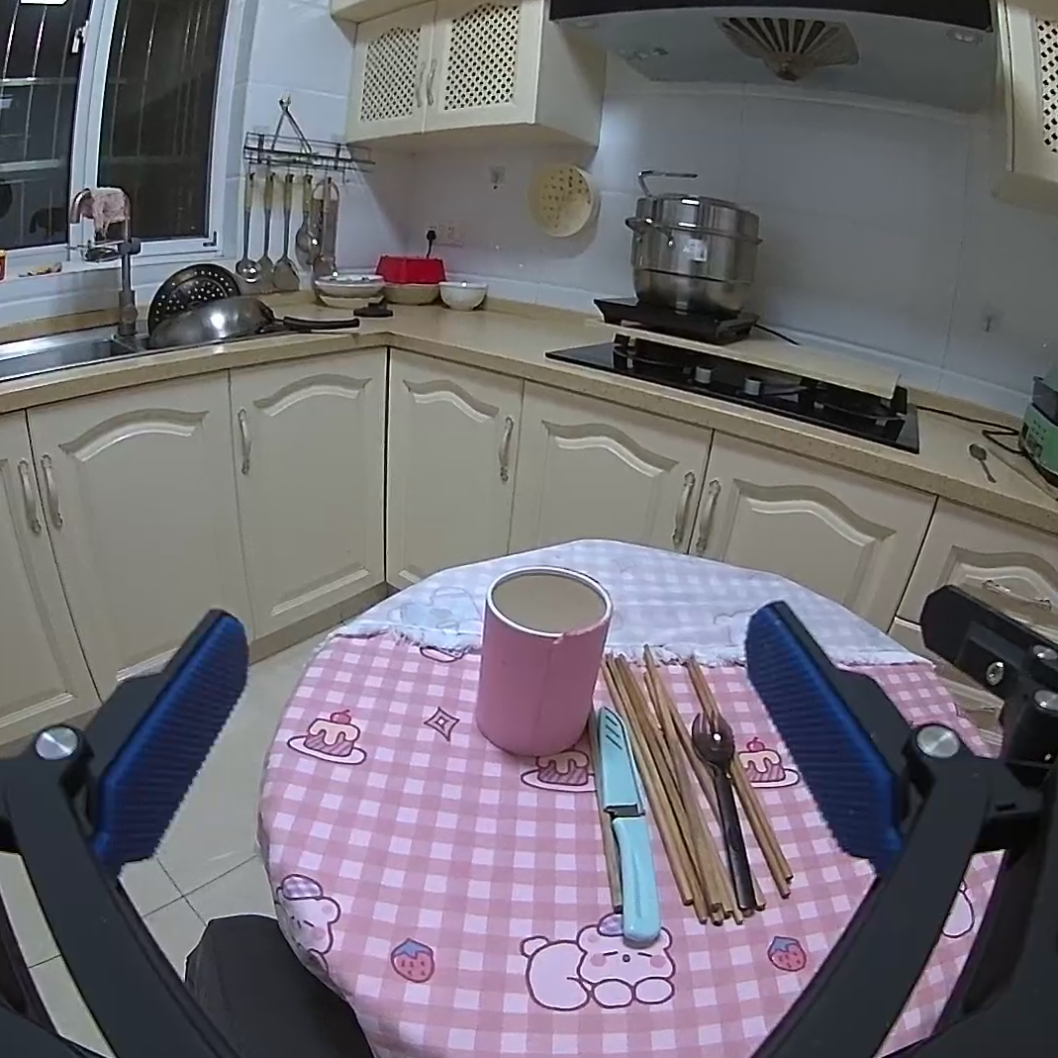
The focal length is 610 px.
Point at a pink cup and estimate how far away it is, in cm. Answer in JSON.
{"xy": [525, 655], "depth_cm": 35.5}
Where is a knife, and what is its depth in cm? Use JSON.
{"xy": [618, 772], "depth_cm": 35.8}
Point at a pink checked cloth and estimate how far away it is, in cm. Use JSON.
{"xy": [436, 870], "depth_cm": 28.2}
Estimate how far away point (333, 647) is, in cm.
47.3
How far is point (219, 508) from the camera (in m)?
1.192
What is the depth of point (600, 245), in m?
1.679
